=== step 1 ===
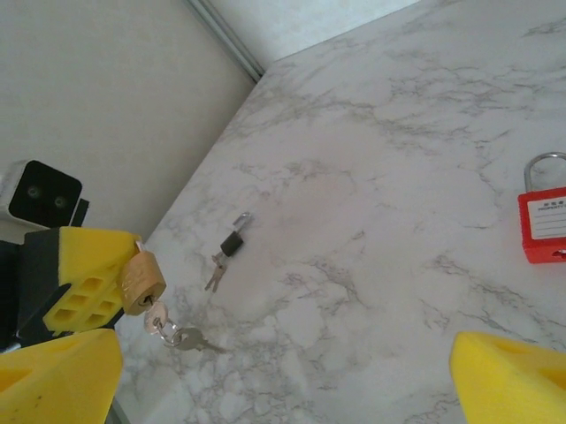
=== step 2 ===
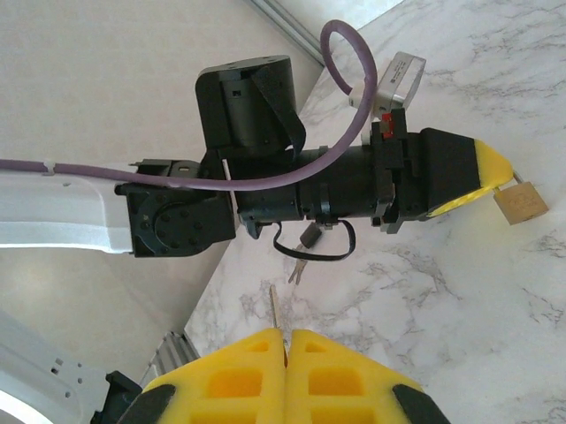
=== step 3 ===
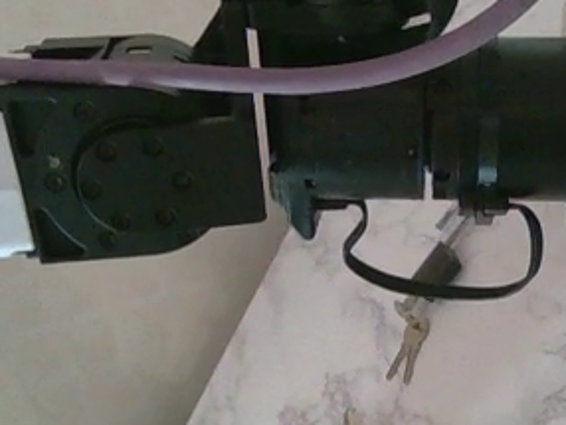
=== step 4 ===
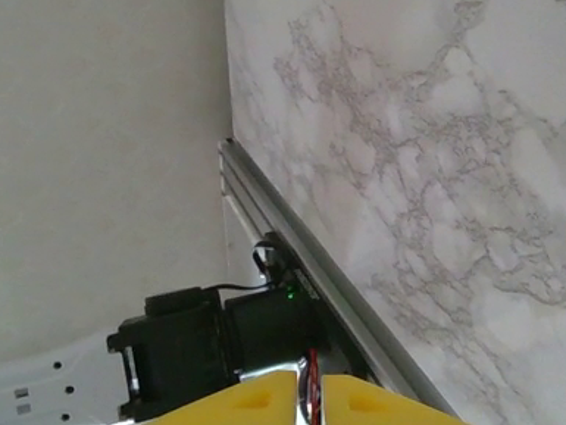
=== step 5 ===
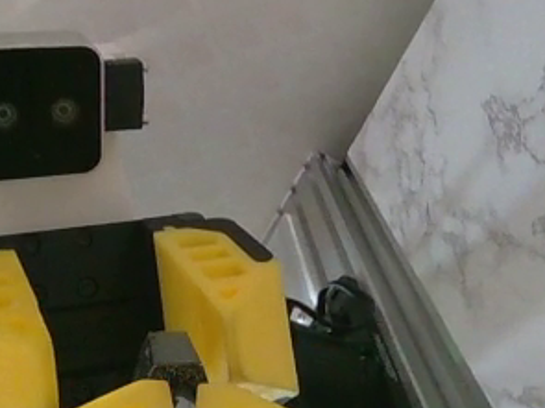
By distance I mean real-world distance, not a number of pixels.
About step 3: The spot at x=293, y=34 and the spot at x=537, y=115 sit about 8 cm from each other.
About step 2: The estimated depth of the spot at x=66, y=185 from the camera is 24 cm.
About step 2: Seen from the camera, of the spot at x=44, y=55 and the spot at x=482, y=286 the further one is the spot at x=44, y=55.
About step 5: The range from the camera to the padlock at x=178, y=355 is 12 cm.
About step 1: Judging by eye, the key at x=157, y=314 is 17 cm from the camera.
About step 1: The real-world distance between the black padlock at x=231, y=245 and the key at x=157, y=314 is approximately 28 cm.
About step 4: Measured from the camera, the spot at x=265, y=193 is 57 cm away.
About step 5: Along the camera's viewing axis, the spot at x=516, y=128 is 45 cm out.
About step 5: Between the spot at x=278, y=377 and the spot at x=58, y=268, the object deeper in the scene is the spot at x=58, y=268.
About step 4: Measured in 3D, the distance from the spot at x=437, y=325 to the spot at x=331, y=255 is 14 cm.
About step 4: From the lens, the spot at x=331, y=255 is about 41 cm away.
